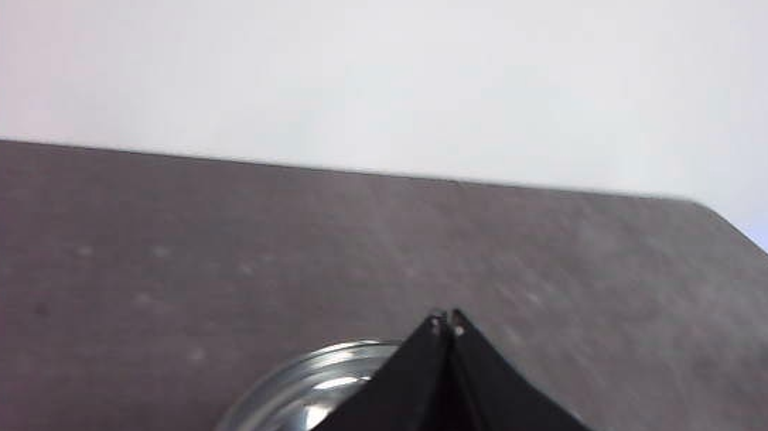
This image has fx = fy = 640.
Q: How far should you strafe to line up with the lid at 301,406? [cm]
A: left: 8.2 cm
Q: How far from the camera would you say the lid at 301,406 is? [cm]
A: 36.8 cm
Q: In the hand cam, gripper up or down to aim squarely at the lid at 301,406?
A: down
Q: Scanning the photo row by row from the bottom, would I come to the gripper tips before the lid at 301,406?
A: no
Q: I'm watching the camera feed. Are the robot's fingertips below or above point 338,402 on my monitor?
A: above
